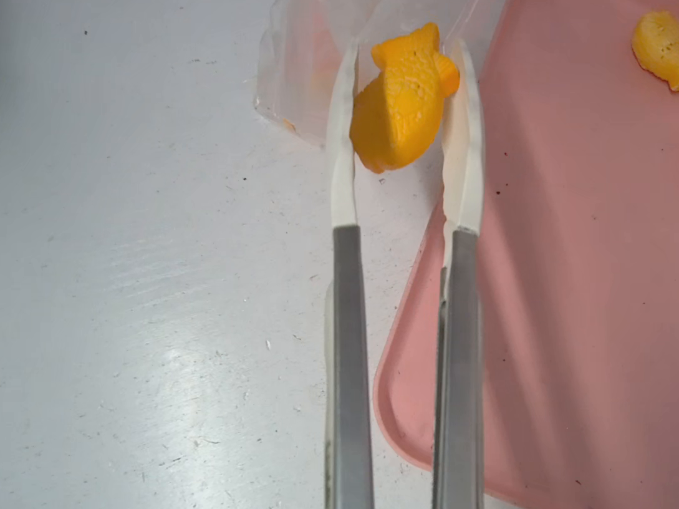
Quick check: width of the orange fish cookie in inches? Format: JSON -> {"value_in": 1.1}
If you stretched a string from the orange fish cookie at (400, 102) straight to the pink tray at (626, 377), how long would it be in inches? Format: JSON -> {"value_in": 7.0}
